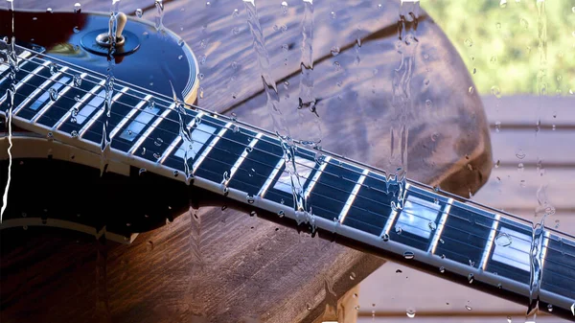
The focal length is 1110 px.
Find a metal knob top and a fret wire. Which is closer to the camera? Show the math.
Metal knob top: at (119, 31), depth ≈ 88.9 cm
Fret wire: at (490, 242), depth ≈ 74.6 cm
Depths: 74.6 < 88.9
Closer to the camera: fret wire
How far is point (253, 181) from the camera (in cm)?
76.7
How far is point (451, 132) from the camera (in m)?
0.923
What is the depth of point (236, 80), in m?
0.955
